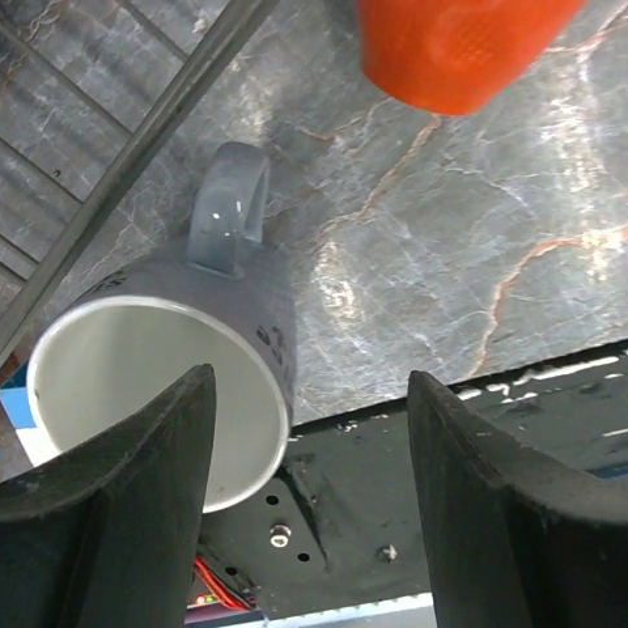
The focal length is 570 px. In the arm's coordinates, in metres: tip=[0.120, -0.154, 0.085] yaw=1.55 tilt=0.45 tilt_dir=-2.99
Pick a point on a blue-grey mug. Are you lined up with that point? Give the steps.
Blue-grey mug: at (194, 308)
Where the gripper would land: (330, 278)
Error right in the image: about -0.026 m
Error up in the image: about 0.027 m (as if seen from straight overhead; perspective puts the point's pixel below the landing spot)
Image right, in the arm's axes = (cos(yaw), sin(yaw)) = (cos(1.55), sin(1.55)) = (0.021, 1.000)
Image up, in the arm's axes = (-sin(yaw), cos(yaw)) = (-1.000, 0.021)
Move = error right * image right + error up * image up = -0.026 * (0.021, 1.000) + 0.027 * (-1.000, 0.021) = (-0.028, -0.025) m
Goal = tip + move = (0.120, -0.154) + (-0.028, -0.025) = (0.092, -0.179) m
Length of the move = sqrt((-0.028)^2 + (-0.025)^2) = 0.038 m
Lined up (within 0.02 m)? 0.038 >= 0.02, so no
